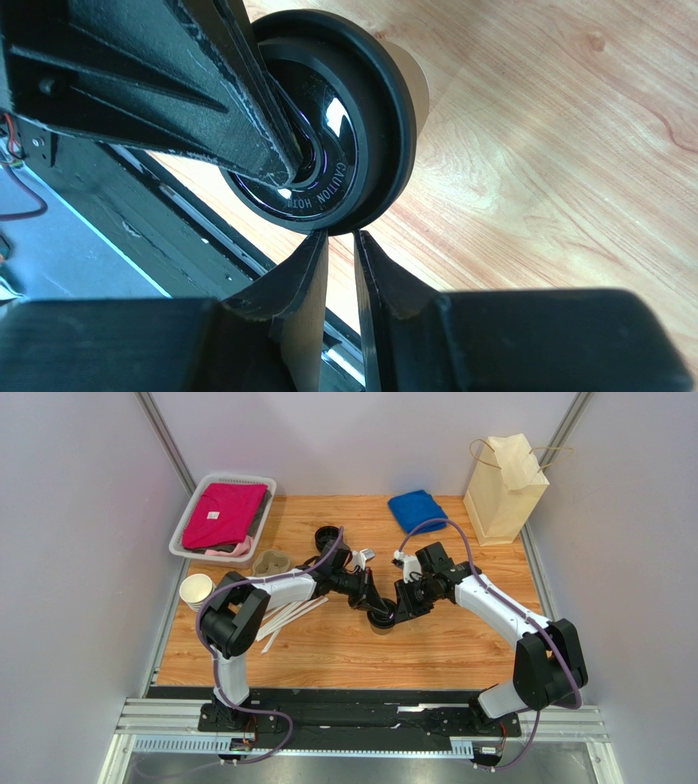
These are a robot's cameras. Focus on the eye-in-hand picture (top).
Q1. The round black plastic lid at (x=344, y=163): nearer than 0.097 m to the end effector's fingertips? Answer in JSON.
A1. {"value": true}

